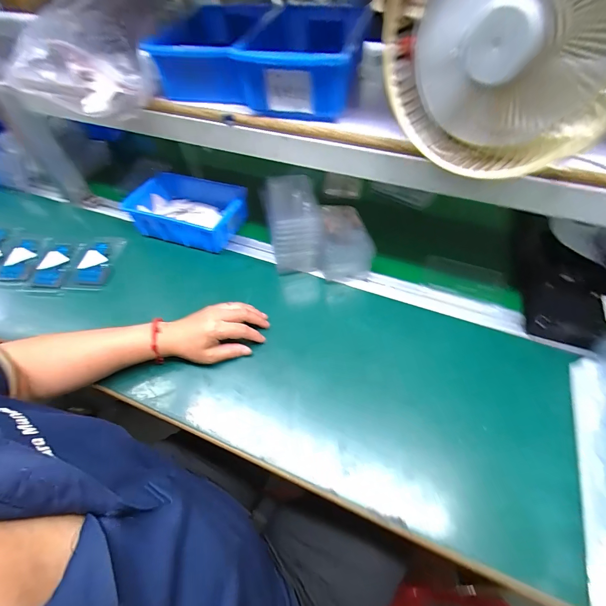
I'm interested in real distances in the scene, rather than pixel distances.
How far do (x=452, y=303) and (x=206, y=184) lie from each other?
0.508 metres

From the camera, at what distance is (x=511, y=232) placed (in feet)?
1.809

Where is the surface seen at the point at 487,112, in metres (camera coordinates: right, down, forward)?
(0.165, -0.170, 0.279)

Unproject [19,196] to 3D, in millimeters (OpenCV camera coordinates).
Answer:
(-684, -257, 755)

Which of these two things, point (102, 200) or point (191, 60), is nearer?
point (191, 60)

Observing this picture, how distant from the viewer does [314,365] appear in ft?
1.551

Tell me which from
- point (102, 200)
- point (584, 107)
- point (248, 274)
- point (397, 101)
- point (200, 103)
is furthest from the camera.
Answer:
point (102, 200)

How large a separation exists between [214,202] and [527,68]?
549mm

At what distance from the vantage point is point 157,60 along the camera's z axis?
40.5 centimetres

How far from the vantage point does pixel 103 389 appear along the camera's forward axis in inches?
17.33

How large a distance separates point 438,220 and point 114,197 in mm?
717

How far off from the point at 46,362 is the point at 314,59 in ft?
1.560

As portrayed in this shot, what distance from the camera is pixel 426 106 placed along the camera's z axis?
0.311m

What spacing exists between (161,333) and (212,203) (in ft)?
1.107

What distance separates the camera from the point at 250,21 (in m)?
0.464

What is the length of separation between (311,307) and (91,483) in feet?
1.181

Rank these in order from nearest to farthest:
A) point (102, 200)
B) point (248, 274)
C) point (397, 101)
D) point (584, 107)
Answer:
1. point (584, 107)
2. point (397, 101)
3. point (248, 274)
4. point (102, 200)

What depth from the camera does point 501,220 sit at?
562 mm

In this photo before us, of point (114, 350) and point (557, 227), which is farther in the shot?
point (557, 227)

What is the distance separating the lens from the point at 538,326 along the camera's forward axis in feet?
1.433

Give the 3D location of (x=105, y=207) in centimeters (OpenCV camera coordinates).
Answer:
(-43.1, -20.8, 68.2)

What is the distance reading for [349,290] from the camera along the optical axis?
517 mm

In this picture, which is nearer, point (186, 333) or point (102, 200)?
point (186, 333)
